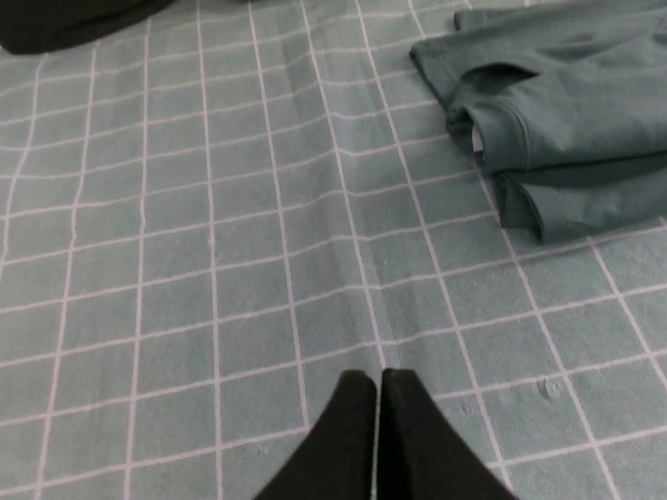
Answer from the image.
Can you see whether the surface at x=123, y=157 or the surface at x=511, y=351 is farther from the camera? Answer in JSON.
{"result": "surface at x=123, y=157"}
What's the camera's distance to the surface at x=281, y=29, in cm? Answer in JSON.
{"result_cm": 56.3}
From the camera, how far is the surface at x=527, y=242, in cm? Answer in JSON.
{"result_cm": 38.6}
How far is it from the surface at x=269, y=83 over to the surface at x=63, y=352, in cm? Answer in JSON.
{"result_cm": 26.3}
